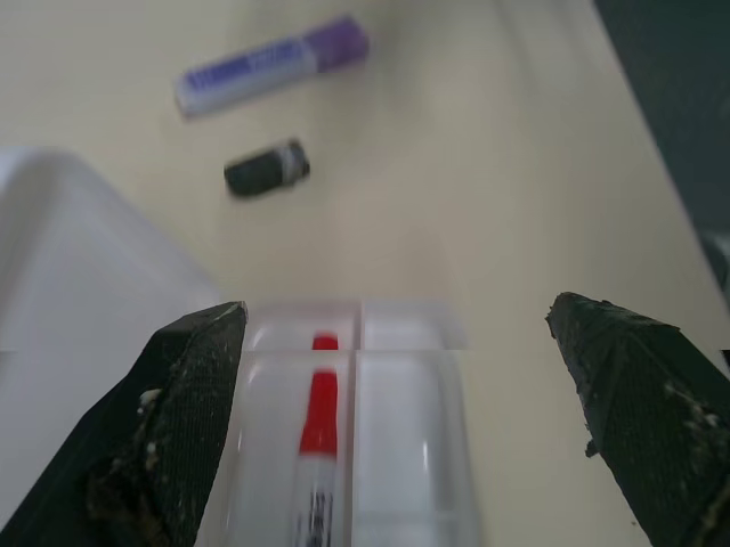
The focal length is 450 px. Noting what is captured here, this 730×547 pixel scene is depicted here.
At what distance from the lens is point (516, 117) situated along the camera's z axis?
0.246 meters

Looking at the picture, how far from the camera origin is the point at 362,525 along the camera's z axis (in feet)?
0.485

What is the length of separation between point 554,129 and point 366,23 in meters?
0.140

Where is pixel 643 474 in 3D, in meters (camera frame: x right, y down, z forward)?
(0.044, 0.032, 0.070)

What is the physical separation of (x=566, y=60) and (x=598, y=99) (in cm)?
3.6

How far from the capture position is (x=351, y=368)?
0.573 ft

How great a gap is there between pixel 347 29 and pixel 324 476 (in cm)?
23.5

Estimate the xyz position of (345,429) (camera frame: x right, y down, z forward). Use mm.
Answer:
(-7, 56, 163)

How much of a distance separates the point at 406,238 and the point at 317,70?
0.390 feet

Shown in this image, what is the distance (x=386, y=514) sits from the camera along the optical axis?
14.9cm

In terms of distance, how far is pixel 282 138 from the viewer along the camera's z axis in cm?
23.8

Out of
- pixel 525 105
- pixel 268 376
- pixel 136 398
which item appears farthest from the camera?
pixel 525 105

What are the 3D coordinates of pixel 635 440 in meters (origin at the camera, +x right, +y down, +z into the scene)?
(0.044, 0.027, 0.072)

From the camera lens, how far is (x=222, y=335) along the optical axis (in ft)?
0.284

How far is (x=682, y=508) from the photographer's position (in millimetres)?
62

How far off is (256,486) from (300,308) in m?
0.069

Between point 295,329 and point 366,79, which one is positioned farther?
point 366,79

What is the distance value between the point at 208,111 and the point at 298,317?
0.451 feet

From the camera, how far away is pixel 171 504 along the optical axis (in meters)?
0.063

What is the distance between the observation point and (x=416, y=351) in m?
0.178

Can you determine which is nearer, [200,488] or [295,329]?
[200,488]

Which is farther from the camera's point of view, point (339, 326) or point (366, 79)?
point (366, 79)

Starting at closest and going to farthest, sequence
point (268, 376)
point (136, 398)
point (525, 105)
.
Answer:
point (136, 398)
point (268, 376)
point (525, 105)
